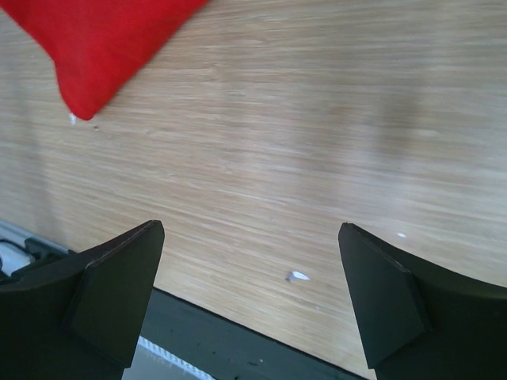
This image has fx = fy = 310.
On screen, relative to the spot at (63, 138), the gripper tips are lower.
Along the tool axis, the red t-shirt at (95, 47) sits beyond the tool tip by 21.7 centimeters.
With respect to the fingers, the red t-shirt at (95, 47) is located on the left.
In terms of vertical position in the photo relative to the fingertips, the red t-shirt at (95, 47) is further up.
